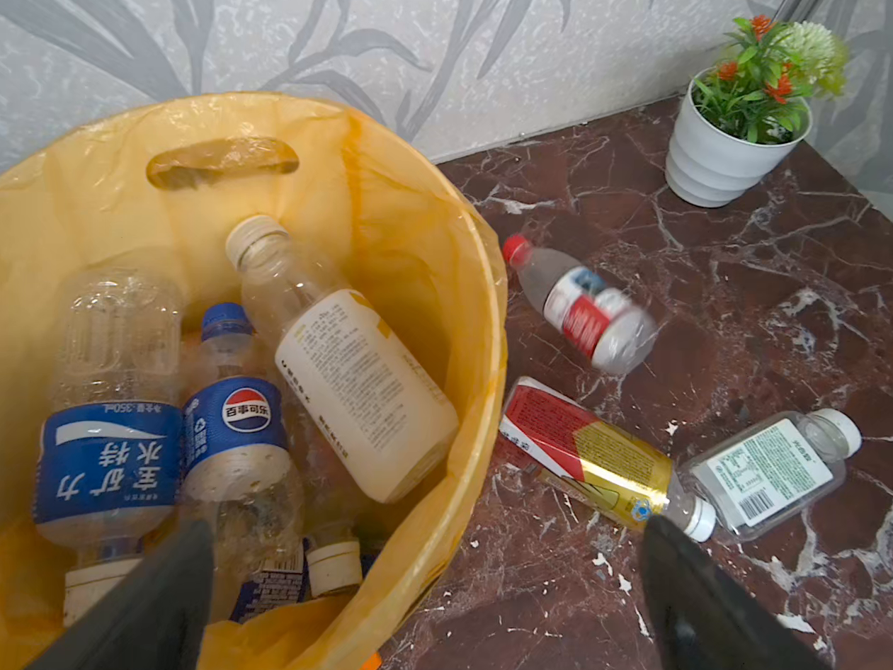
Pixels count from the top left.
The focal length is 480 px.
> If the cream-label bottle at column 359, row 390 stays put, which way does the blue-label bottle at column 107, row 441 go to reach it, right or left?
Right.
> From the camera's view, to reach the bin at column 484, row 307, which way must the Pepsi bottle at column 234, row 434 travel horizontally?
Right.
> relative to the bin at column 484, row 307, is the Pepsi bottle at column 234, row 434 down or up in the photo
Down.
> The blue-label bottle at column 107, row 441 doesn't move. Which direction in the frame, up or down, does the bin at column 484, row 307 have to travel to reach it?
Down.
